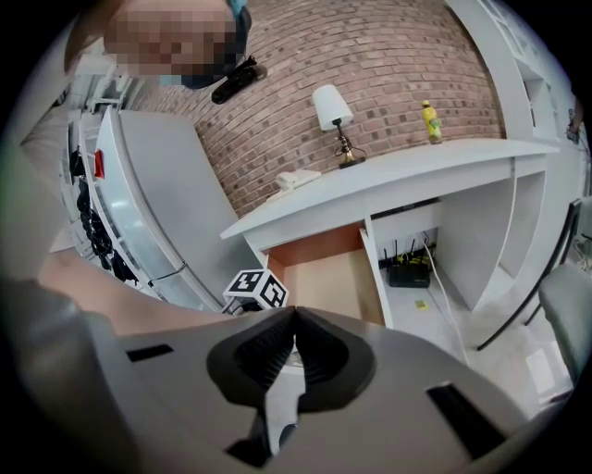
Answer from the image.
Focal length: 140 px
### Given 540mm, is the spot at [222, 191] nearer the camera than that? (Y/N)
N

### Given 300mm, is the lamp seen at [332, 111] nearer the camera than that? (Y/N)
N

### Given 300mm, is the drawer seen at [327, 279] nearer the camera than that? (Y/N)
N

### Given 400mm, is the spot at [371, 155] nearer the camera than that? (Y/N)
N

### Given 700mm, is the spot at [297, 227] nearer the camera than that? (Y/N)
Y

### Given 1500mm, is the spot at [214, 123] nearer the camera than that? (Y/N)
Y

